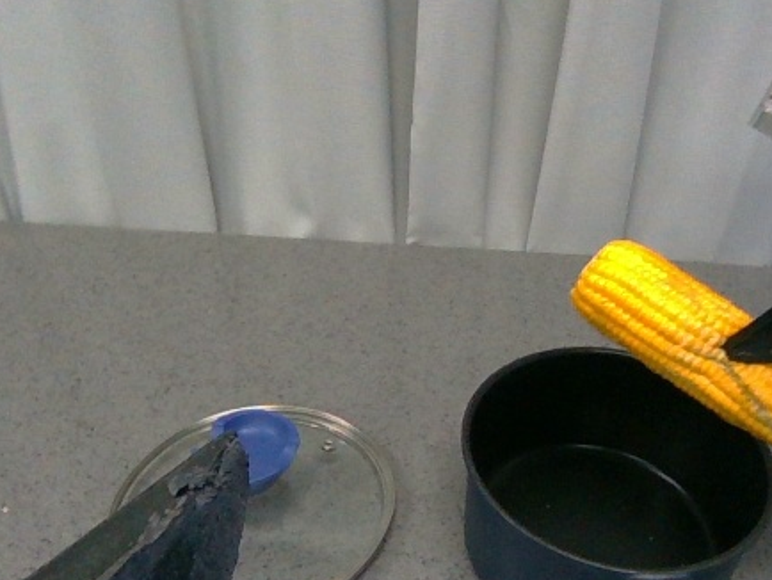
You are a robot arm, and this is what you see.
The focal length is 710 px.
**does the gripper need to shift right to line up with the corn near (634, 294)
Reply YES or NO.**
YES.

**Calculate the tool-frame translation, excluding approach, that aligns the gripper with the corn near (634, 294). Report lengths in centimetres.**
Right: 7 cm / down: 9 cm.

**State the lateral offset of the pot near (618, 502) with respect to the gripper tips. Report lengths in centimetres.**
Right: 8 cm.

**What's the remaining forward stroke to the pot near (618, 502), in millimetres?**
256 mm.

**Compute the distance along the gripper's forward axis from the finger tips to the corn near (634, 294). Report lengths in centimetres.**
22 cm.

